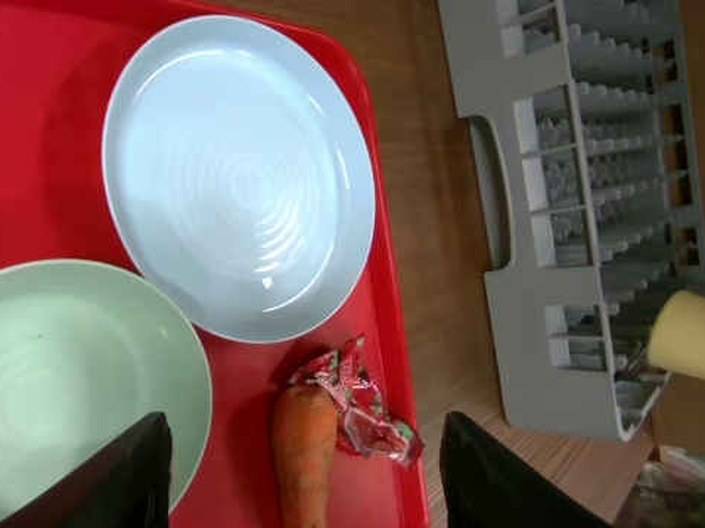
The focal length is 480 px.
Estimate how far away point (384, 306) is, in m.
0.357
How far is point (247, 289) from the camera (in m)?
0.282
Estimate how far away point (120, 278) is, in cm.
19.1
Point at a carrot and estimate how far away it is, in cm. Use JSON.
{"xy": [304, 412], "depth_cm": 26.9}
